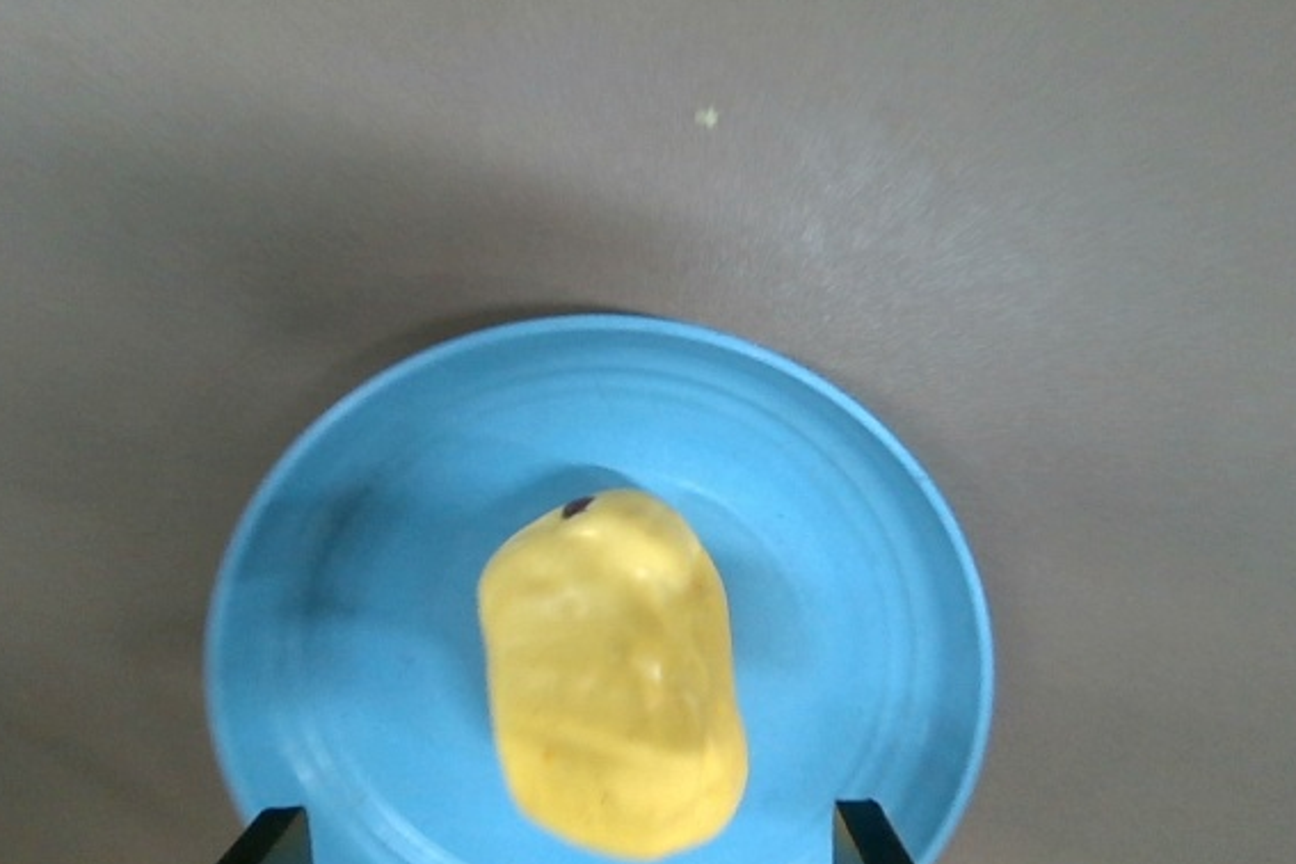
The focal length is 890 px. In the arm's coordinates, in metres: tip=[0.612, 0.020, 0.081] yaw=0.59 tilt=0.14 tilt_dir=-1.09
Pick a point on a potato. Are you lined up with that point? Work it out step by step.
Potato: pixel (613, 670)
Spot straight below the gripper: (583, 735)
Gap right in the image: about 0.006 m
Gap up in the image: about 0.015 m
Image right, in the arm's axes = (cos(yaw), sin(yaw)) = (cos(0.59), sin(0.59)) = (0.831, 0.556)
Image up, in the arm's axes = (-sin(yaw), cos(yaw)) = (-0.556, 0.831)
Move = gap right * image right + gap up * image up = 0.006 * (0.831, 0.556) + 0.015 * (-0.556, 0.831) = (-0.003, 0.016) m
Goal = tip + move = (0.612, 0.020) + (-0.003, 0.016) = (0.609, 0.036) m
Length of the move = sqrt((-0.003)^2 + 0.016^2) = 0.016 m
Lined up (within 0.02 m)? 0.016 < 0.02, so yes
